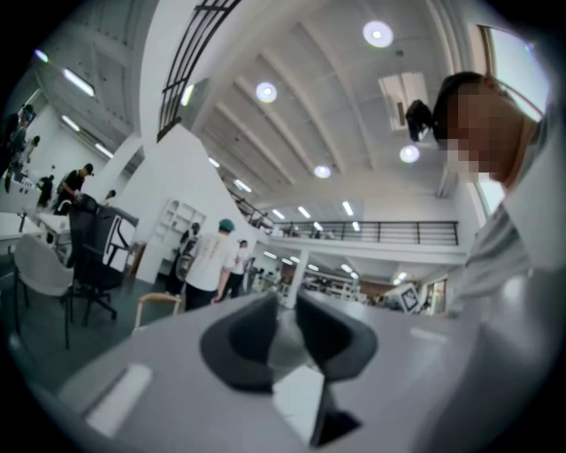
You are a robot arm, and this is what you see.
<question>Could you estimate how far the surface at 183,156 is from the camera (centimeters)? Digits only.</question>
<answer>266.6</answer>
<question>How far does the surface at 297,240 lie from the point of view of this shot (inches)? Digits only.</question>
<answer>218.7</answer>
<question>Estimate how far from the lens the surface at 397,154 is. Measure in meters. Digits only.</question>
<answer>3.640</answer>
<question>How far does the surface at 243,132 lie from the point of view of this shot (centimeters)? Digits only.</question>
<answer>500.7</answer>
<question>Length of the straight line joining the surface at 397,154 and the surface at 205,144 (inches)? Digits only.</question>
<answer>343.4</answer>
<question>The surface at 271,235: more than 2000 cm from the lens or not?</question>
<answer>Nope.</answer>
